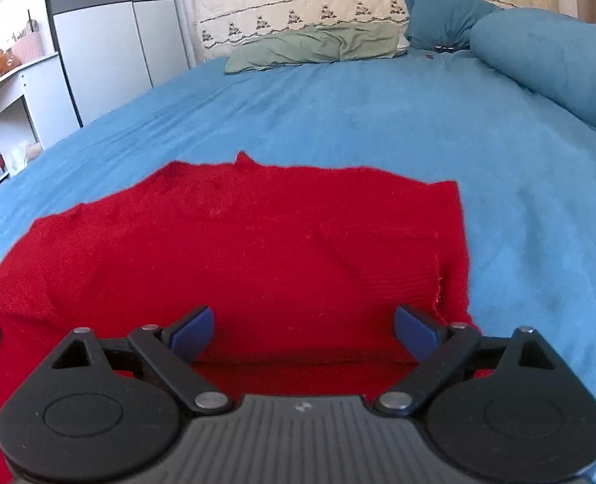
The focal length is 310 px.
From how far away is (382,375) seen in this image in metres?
0.112

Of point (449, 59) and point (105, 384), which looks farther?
point (449, 59)

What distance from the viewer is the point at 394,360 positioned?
11.5cm

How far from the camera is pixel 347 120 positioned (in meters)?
0.385

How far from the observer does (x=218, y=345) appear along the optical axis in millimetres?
127

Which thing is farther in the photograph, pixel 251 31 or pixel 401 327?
pixel 251 31

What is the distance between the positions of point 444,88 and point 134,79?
1295 millimetres

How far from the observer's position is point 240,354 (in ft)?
0.408

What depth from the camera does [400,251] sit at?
149 mm

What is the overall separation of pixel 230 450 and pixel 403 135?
339 millimetres

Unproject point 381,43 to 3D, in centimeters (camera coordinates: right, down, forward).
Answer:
(25.8, -62.2, 80.8)

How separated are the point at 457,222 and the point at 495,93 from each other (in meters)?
0.457

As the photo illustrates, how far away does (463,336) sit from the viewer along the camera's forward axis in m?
0.081

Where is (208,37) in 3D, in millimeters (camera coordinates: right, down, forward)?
(-453, -1030, 1273)

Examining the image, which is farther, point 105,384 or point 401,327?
point 401,327

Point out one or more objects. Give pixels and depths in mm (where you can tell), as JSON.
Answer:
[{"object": "green pillow", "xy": [315, 46], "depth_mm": 891}, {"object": "blue bolster", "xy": [558, 64]}]

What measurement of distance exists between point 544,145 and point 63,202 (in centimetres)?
61.9

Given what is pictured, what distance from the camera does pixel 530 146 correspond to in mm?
257
